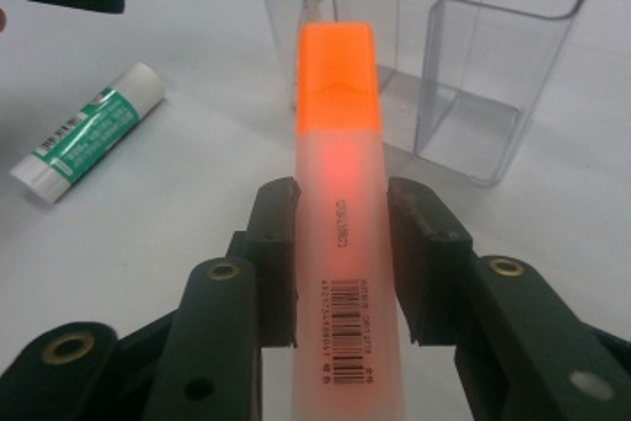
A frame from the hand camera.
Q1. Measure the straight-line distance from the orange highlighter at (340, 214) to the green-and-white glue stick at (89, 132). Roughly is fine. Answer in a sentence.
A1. In the real scene, the orange highlighter at (340, 214) and the green-and-white glue stick at (89, 132) are separated by 7 in, point to point.

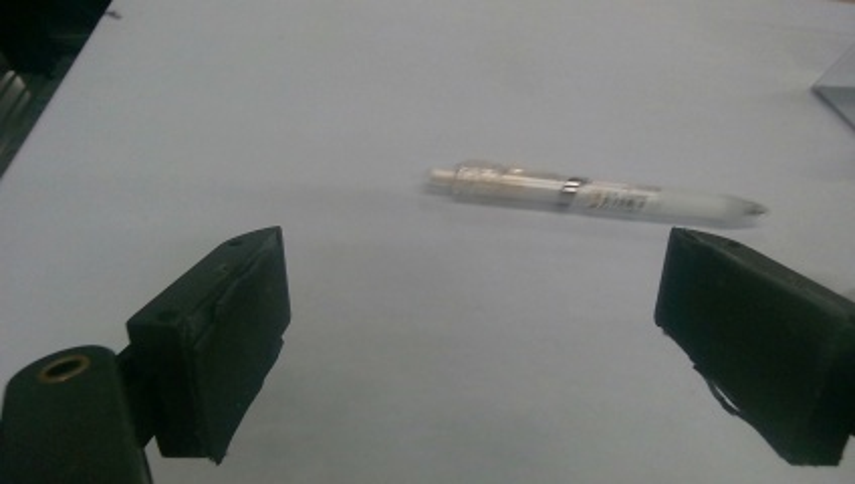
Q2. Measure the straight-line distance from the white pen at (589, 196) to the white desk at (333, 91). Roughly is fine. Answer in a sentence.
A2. In the real scene, the white pen at (589, 196) and the white desk at (333, 91) are separated by 5 in, point to point.

